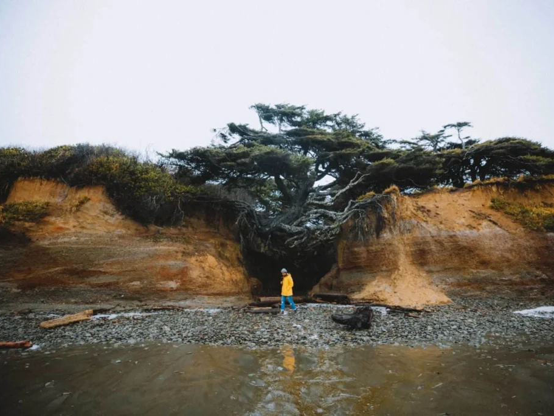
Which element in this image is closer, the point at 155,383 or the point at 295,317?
the point at 155,383

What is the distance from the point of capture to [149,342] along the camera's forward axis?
9.12 meters

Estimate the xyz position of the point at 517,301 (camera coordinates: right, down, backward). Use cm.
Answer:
(1016, 396, -1306)

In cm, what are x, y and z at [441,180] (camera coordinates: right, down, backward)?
(1066, -177, -2013)

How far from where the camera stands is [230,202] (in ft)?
59.9

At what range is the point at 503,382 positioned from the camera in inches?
234

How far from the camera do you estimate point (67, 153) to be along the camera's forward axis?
55.5 ft

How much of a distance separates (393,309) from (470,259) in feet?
17.1

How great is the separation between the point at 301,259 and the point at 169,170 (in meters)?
9.28

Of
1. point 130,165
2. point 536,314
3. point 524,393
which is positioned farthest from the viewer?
point 130,165

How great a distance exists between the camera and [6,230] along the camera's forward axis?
47.5 feet

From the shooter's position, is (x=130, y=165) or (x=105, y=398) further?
(x=130, y=165)

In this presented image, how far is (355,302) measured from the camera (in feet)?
46.1

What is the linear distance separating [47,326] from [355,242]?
1331cm

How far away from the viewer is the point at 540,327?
951 centimetres

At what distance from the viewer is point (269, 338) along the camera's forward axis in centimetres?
922

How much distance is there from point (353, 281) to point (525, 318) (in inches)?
281

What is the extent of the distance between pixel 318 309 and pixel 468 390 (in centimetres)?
738

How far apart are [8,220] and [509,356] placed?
19139 millimetres

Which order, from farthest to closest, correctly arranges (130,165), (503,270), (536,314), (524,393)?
(130,165), (503,270), (536,314), (524,393)

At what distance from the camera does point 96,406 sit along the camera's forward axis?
5465mm

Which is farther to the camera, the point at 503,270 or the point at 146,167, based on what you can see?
the point at 146,167

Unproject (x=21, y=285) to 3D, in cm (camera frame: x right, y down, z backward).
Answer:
(-1080, 330, -1382)
